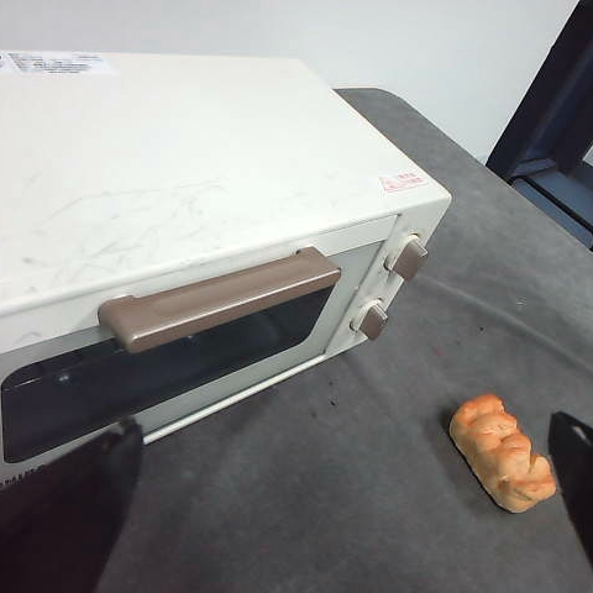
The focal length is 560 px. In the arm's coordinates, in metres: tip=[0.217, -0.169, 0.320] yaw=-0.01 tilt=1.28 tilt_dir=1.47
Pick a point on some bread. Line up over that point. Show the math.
Bread: pixel (502, 451)
Going straight down, the gripper lands: below the image
Gap right in the image ≈ 0.220 m
Gap up in the image ≈ 0.224 m
Image right, in the arm's axes = (cos(yaw), sin(yaw)) = (cos(-0.01), sin(-0.01)) = (1.000, -0.010)
Image up, in the arm's axes = (-sin(yaw), cos(yaw)) = (0.010, 1.000)
Move = gap right × image right + gap up × image up = 0.220 × (1.000, -0.010) + 0.224 × (0.010, 1.000) = (0.222, 0.222) m
New position = tip + move = (0.217, -0.169) + (0.222, 0.222) = (0.439, 0.053) m
Length of the move = √(0.222² + 0.222²) = 0.314 m
Lined up to begin with (within 0.02 m)? 0.314 ≥ 0.02, so no
